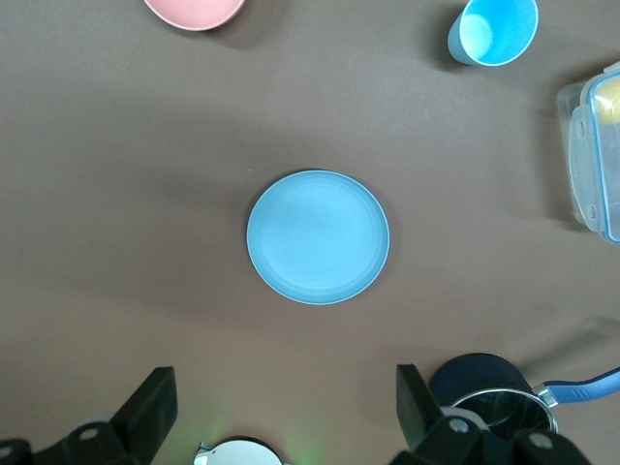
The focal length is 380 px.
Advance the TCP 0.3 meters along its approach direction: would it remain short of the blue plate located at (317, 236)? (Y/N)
Y.
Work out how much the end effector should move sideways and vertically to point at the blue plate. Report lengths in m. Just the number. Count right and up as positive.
(0.022, 0.012)
